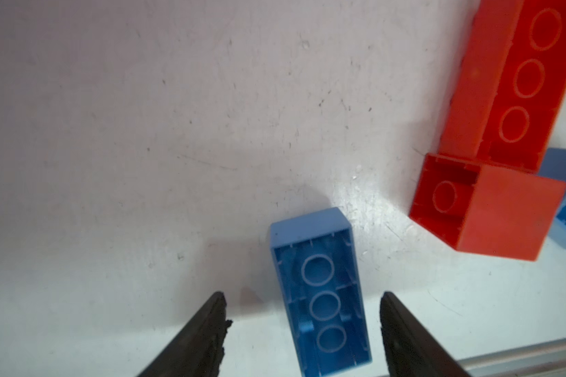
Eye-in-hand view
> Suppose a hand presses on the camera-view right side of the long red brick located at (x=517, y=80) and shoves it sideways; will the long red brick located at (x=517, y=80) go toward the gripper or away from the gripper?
toward the gripper
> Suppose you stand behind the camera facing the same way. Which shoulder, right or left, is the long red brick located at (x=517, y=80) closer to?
right
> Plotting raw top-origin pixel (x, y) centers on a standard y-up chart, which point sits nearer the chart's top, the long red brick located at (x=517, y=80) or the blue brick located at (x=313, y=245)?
the blue brick
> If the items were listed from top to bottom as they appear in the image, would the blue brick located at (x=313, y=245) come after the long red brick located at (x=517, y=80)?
yes
